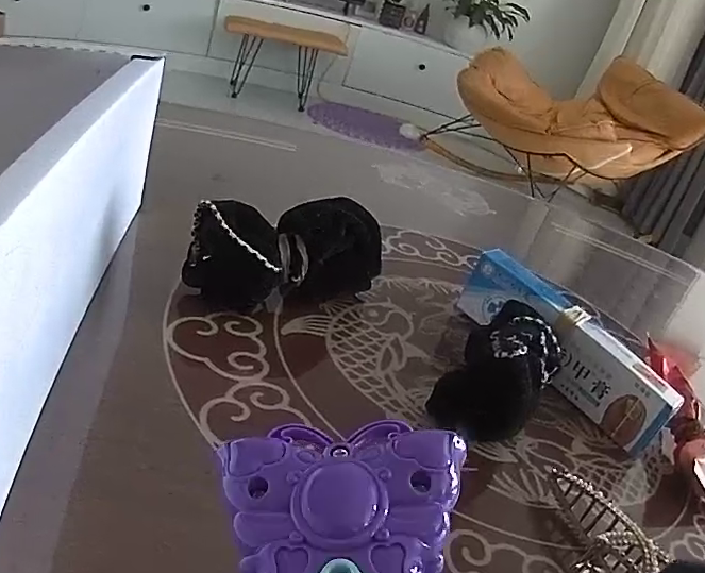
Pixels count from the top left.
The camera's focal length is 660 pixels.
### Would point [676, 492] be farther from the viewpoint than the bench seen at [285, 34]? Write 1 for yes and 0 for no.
0

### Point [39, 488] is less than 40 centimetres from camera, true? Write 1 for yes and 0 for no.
1

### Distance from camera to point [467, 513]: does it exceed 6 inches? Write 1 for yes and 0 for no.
1

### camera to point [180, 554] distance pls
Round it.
20 centimetres

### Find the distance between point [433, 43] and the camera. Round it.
277 centimetres

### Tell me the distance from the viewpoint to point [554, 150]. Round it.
198 centimetres

